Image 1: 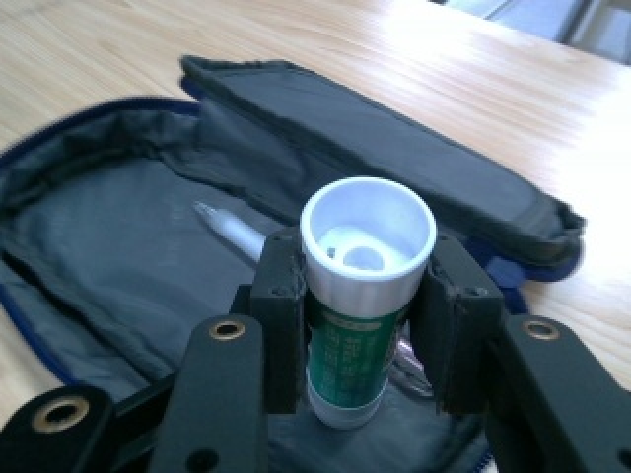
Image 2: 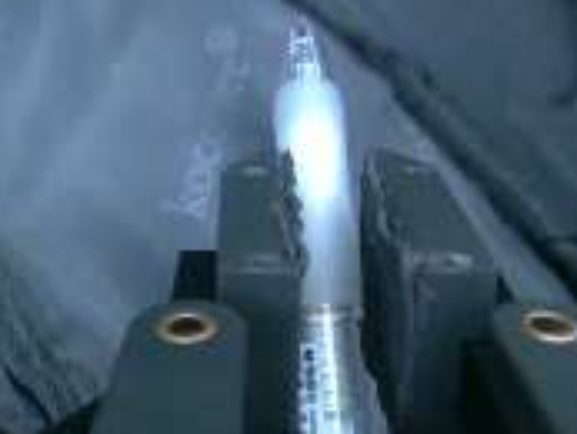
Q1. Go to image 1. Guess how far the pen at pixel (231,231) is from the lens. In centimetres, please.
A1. 20.0 cm from the camera.

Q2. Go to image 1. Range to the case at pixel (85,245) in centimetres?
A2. Somewhere near 18.8 cm.

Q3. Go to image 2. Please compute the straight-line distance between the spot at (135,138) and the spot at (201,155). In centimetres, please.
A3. I'd say 1.4 cm.

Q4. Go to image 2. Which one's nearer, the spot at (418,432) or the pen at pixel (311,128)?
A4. Should be the spot at (418,432).

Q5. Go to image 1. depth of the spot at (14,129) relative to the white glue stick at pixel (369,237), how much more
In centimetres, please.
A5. Something like 17.0 cm.

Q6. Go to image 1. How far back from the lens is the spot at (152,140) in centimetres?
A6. Roughly 23.0 cm.

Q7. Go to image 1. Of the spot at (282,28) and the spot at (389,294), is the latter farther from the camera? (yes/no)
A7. No.

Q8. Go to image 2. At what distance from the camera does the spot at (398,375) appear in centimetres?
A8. 8.0 cm, roughly.

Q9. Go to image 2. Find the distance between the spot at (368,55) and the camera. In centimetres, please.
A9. The spot at (368,55) sits about 15.1 cm away.

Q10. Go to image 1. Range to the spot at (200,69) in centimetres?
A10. 22.5 cm or so.

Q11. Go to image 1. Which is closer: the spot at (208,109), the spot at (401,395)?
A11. Going with the spot at (401,395).

